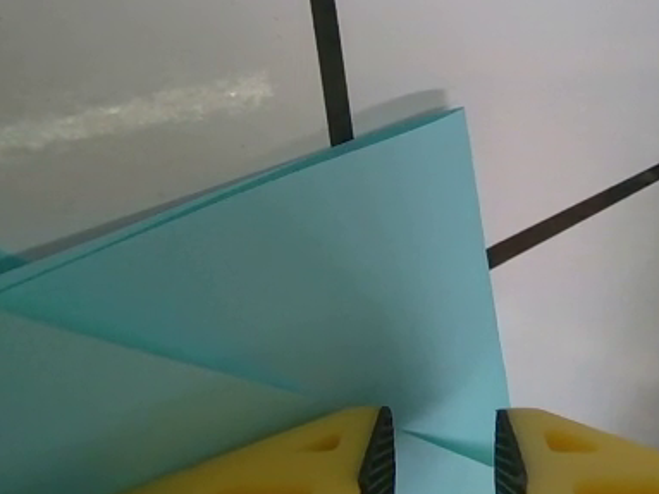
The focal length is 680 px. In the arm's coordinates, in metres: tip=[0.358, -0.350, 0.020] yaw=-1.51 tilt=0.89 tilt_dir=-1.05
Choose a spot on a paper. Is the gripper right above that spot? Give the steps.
Paper: pixel (283, 290)
Where the gripper would land: (397, 418)
Offset right in the picture ≈ -0.019 m
Offset up in the picture ≈ 0.023 m
Picture right, in the arm's axes = (cos(yaw), sin(yaw)) = (cos(-1.51), sin(-1.51)) = (0.061, -0.998)
Picture up, in the arm's axes = (-sin(yaw), cos(yaw)) = (0.998, 0.061)
Move = offset right * picture right + offset up * picture up = -0.019 * (0.061, -0.998) + 0.023 * (0.998, 0.061) = (0.022, 0.020) m
Goal = tip + move = (0.358, -0.350) + (0.022, 0.020) = (0.380, -0.330) m
Distance to move = sqrt(0.022^2 + 0.020^2) = 0.030 m
Lined up (within 0.02 m)? 0.030 >= 0.02, so no
